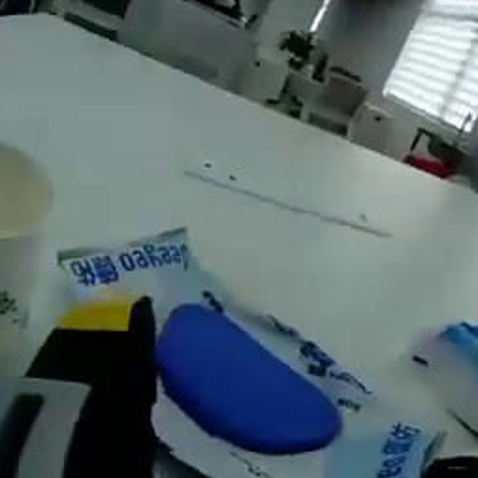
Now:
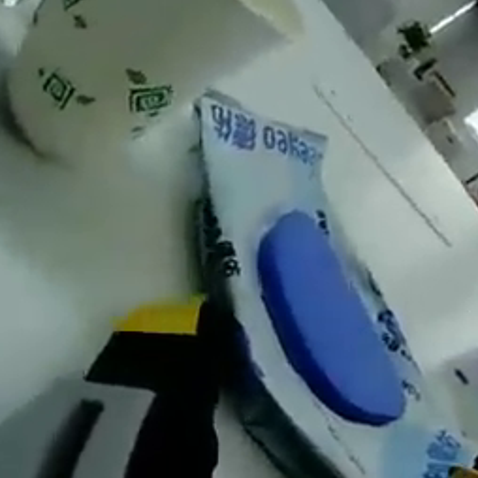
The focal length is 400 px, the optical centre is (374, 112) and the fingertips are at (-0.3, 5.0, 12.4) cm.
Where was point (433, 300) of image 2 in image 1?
[378, 300]
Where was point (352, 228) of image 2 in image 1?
[250, 286]
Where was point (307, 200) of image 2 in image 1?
[188, 290]
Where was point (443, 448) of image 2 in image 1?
[399, 442]
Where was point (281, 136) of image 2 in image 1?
[137, 254]
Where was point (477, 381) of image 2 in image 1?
[436, 357]
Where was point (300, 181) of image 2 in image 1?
[174, 279]
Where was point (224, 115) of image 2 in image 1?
[83, 266]
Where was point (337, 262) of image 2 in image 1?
[238, 326]
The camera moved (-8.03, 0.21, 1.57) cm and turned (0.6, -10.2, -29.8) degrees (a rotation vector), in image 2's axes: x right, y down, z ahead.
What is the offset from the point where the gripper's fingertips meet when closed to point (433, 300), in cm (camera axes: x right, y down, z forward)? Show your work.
Match in image 1: (378, 300)
Lens distortion: too large to triangulate
Estimated depth ~ 33.1 cm
Right of the camera ~ 5.3 cm
Down from the camera ~ 17.0 cm
From the fingertips = (right, down, depth) - fingertips = (5.3, 17.0, 33.1) - (-0.3, 5.0, 12.4) = (5.6, 12.0, 20.7) cm
Is that point where the fingertips would close? no
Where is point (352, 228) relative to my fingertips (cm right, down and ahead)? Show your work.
Match in image 1: (250, 286)
Lens distortion: too large to triangulate
Estimated depth ~ 28.4 cm
Right of the camera ~ -1.6 cm
Down from the camera ~ 8.5 cm
From the fingertips = (right, down, depth) - fingertips = (-1.6, 8.5, 28.4) - (-0.3, 5.0, 12.4) = (-1.3, 3.5, 16.0) cm
Is that point where the fingertips would close? no
